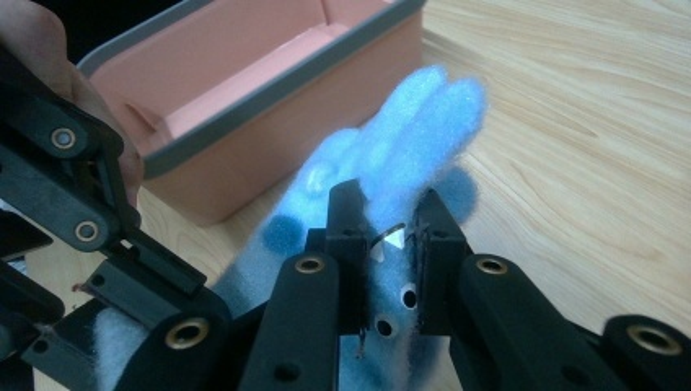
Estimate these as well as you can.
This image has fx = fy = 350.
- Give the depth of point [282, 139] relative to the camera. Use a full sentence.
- Point [282, 139] has a depth from the camera of 26.3 centimetres.
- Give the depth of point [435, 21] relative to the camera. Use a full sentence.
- Point [435, 21] has a depth from the camera of 37.6 centimetres.
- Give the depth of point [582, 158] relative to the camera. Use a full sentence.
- Point [582, 158] has a depth from the camera of 24.3 centimetres.
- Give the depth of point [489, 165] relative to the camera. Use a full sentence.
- Point [489, 165] has a depth from the camera of 25.7 centimetres.
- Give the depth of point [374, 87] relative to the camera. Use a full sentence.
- Point [374, 87] has a depth from the camera of 28.8 centimetres.
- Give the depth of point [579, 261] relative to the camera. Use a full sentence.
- Point [579, 261] has a depth from the camera of 20.5 centimetres.
